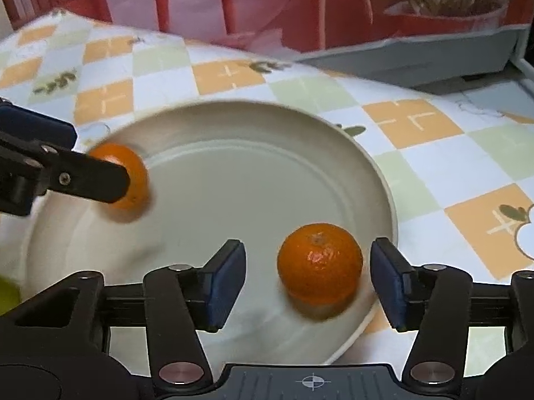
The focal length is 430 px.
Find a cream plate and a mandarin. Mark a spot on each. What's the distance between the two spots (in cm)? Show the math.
Cream plate: pixel (249, 172), depth ≈ 25.1 cm
Mandarin: pixel (319, 260), depth ≈ 17.6 cm
Offset in the image plane ≈ 5.1 cm
Depth offset = 25.1 − 17.6 = 7.5 cm
Distance = √(offset in the image plane² + depth offset²) = √(5.1² + 7.5²) = 9.1 cm
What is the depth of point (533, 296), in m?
0.077
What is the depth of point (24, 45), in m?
0.439
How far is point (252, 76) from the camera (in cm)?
34.9
